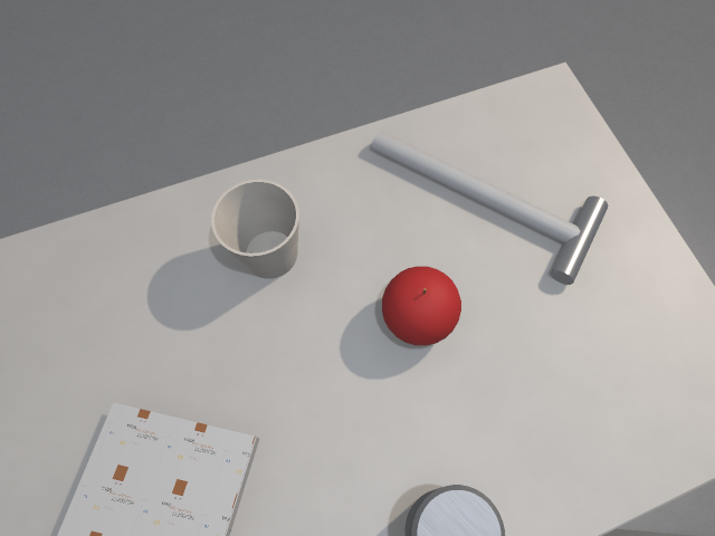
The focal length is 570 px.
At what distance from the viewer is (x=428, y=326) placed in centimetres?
55.0

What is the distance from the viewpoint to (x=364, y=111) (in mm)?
1858

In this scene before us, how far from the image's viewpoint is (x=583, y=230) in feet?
2.06

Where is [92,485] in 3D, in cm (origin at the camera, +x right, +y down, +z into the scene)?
(-24.6, 20.3, 55.0)

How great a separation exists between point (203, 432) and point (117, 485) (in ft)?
0.29

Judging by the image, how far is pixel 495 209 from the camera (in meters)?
0.66

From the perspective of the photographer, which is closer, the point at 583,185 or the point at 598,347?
the point at 598,347

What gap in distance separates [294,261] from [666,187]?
1519mm

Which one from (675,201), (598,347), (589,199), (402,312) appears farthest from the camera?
(675,201)

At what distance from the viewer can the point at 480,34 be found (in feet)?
6.49

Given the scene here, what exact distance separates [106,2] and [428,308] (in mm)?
2036

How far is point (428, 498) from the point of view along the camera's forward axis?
450 millimetres

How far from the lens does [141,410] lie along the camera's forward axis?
575 millimetres

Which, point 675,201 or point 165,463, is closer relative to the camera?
point 165,463

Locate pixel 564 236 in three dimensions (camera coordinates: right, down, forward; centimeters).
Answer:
(23.8, -3.7, 63.2)

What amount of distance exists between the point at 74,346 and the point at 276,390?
0.22m

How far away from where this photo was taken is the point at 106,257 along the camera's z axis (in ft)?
2.17
